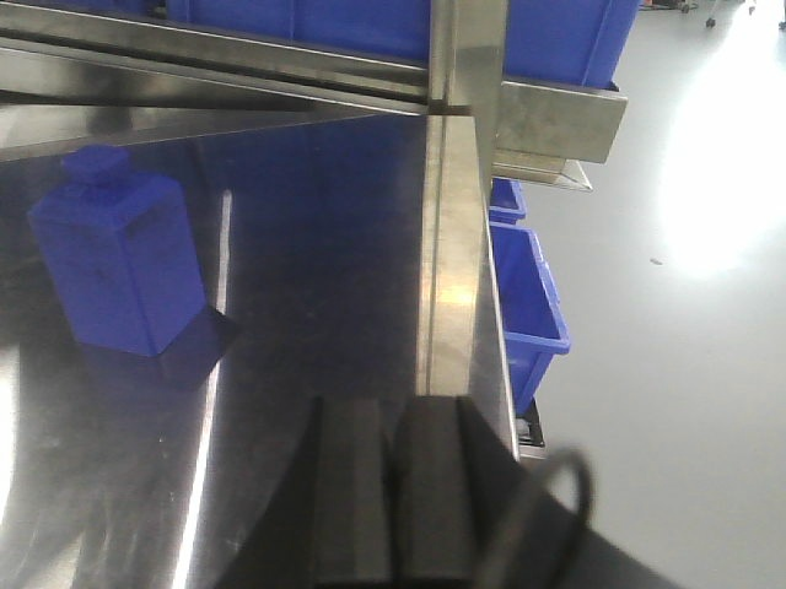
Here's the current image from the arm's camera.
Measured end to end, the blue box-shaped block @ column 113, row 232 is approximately 4 in.
